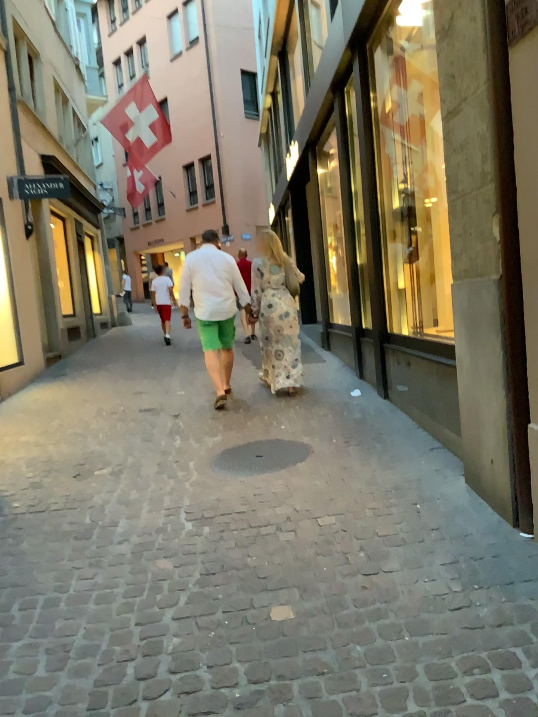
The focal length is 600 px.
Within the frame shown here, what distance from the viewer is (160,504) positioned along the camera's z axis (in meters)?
3.48

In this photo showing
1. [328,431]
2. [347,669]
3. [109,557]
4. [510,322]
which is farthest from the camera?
[328,431]

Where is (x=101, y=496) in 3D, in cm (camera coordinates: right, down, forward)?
(-102, 89, 367)

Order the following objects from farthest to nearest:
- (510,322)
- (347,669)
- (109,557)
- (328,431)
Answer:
(328,431), (109,557), (510,322), (347,669)

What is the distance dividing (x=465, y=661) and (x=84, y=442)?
363cm

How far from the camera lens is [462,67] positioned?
2805mm

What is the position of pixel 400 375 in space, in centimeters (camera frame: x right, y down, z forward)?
(111, 21, 499)

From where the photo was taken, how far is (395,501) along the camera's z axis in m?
3.14

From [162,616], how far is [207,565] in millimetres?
383

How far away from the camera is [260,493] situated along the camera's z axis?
11.5 feet

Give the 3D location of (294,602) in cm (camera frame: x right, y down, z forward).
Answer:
(10, 98, 232)

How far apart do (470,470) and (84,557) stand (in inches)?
78.0

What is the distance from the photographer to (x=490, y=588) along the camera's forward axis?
7.45ft

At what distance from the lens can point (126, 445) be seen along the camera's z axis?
4715 mm

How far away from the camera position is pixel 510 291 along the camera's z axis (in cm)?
257

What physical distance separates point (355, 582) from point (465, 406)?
105cm

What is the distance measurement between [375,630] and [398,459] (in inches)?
68.8

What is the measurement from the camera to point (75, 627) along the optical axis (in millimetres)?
2344

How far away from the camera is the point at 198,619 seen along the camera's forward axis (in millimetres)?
2295

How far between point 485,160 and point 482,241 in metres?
0.36

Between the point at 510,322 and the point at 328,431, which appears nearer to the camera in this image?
the point at 510,322
